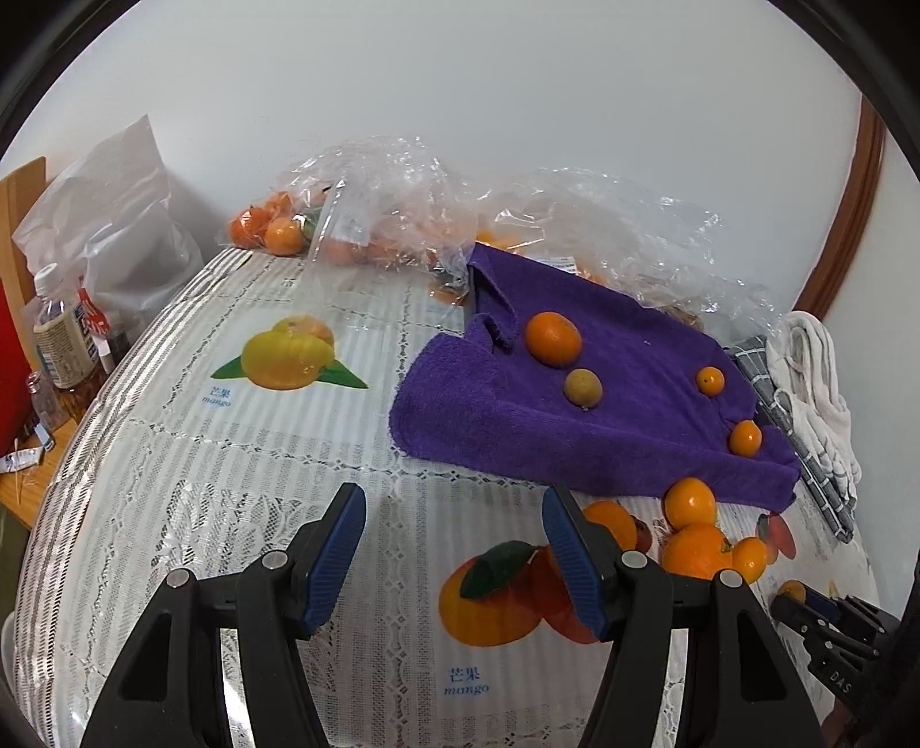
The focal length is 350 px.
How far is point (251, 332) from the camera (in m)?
0.191
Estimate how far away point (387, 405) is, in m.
0.183
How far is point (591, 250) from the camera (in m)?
0.333
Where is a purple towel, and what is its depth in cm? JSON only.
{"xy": [477, 403], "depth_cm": 14.8}
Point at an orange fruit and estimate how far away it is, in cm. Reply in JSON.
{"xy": [554, 341], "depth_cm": 22.7}
